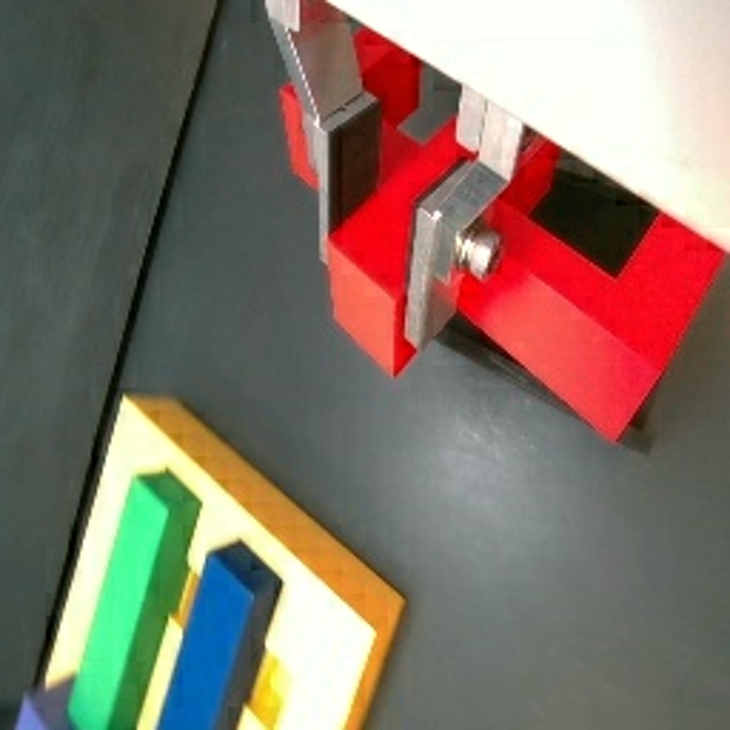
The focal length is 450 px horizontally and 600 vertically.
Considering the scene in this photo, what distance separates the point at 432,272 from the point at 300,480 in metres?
0.226

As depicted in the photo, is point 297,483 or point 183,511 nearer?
point 183,511

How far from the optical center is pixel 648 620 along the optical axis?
23.5 centimetres

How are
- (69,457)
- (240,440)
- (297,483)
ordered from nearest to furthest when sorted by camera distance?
(297,483)
(240,440)
(69,457)

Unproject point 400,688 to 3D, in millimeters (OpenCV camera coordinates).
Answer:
(29, 157, 289)

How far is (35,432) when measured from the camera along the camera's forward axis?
0.399 m

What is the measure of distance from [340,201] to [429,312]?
0.043 m

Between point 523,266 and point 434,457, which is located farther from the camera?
point 434,457

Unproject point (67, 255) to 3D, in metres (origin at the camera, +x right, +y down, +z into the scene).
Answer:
(-0.250, -0.073, 0.382)

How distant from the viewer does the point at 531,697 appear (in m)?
0.256

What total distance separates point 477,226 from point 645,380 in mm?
62

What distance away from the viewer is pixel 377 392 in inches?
12.16

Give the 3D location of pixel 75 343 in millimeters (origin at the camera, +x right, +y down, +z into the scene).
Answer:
(-251, -16, 396)

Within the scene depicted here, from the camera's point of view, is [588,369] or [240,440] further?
[240,440]

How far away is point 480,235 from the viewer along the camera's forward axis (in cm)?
12.5

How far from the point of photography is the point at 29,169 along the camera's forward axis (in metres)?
0.361

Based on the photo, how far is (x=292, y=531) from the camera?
291 millimetres

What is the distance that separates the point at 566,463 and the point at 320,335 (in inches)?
6.90

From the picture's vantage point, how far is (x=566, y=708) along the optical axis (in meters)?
0.248

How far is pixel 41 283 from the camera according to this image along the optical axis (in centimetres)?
37.9

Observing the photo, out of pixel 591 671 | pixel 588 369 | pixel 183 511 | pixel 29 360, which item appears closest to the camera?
pixel 588 369

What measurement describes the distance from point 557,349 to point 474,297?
0.032 metres

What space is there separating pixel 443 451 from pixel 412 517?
39mm
